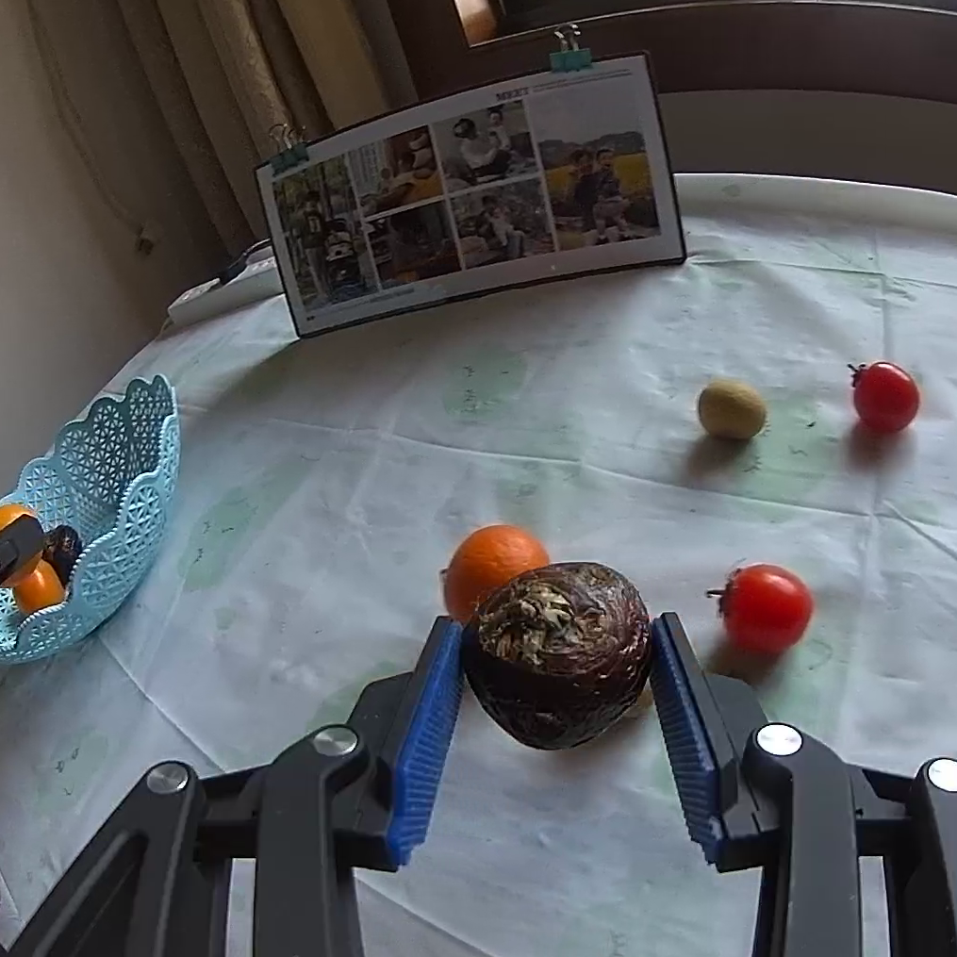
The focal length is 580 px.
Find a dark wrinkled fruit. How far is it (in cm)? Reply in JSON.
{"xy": [559, 645], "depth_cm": 10.6}
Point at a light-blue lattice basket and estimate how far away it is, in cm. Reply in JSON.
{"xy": [108, 470], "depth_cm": 31.9}
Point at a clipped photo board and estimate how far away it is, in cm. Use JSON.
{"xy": [538, 177], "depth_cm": 33.5}
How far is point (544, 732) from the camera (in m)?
0.11
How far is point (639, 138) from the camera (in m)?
0.31
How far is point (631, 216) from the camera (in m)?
0.34
